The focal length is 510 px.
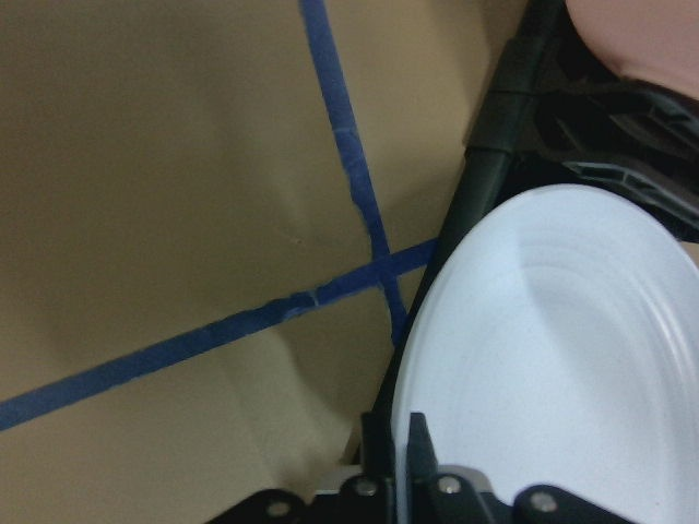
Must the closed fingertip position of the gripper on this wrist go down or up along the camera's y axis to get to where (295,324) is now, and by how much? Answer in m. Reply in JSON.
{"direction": "up", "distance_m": 0.033}

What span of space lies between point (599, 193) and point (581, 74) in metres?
0.042

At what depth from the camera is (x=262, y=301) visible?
7.67 inches

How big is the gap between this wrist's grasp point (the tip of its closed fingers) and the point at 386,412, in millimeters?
50

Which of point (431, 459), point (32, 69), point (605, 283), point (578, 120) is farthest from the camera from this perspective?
point (605, 283)

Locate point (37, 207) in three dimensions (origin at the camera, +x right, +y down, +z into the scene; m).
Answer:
(-0.102, -0.018, 0.163)

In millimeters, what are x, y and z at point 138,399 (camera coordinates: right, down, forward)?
(-78, 49, 186)

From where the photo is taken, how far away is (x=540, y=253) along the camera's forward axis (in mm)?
194

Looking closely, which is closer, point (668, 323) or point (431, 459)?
point (431, 459)

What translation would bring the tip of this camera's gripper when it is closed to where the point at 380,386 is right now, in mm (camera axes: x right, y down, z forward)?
(0, -4, 60)

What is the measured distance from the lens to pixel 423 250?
0.215m

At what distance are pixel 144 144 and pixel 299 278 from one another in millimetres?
73

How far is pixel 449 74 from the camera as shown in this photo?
205mm

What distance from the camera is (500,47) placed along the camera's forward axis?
0.689ft

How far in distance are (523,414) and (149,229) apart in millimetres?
156

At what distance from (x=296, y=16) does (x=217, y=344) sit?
12.3 cm

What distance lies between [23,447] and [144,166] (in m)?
0.106

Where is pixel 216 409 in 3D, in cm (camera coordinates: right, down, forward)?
(-5.3, 5.7, 19.7)

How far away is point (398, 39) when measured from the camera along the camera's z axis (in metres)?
0.194

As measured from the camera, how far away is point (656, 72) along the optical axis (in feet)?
0.470

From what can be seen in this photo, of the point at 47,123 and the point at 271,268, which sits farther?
the point at 271,268

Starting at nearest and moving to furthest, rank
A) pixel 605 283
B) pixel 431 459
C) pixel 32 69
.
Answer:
pixel 431 459
pixel 32 69
pixel 605 283

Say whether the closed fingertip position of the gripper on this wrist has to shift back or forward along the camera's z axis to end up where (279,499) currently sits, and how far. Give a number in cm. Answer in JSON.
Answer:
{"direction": "back", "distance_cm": 5.4}

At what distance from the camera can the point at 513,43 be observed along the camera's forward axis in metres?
0.204

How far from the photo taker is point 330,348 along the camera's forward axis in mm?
208

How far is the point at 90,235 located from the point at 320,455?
4.98 inches
